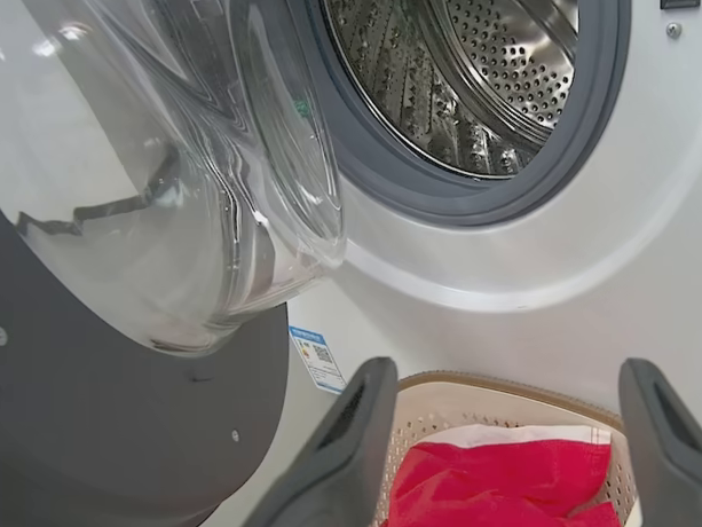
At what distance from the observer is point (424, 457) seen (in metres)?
0.496

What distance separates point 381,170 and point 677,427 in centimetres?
48.5

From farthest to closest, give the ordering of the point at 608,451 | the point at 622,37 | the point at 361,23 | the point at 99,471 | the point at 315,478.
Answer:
the point at 361,23 > the point at 608,451 > the point at 622,37 > the point at 99,471 > the point at 315,478

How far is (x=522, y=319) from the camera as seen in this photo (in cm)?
48.0

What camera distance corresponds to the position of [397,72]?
0.783 m

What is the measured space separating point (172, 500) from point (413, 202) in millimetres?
332

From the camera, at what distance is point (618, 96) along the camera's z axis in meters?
0.353

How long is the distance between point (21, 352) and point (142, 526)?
9.1 centimetres

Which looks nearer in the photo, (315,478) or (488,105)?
(315,478)

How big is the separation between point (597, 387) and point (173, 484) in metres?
0.351

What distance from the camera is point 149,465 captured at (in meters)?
0.267

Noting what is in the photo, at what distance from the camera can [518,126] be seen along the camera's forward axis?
31.97 inches

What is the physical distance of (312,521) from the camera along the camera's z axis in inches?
2.95

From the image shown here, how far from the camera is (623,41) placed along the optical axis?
33.5 centimetres

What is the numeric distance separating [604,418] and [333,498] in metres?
0.449

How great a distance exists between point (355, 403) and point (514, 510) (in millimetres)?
374

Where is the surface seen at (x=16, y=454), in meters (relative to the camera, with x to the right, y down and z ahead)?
(-0.114, 0.067, 0.218)

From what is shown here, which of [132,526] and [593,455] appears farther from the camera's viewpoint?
[593,455]

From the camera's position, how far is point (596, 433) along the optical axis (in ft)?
1.484

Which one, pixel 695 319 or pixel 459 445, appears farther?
pixel 459 445

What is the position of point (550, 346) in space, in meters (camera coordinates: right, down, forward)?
(0.174, 0.073, 0.476)

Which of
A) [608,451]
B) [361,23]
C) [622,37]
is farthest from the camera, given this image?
[361,23]

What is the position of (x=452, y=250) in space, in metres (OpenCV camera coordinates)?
(0.093, -0.013, 0.524)
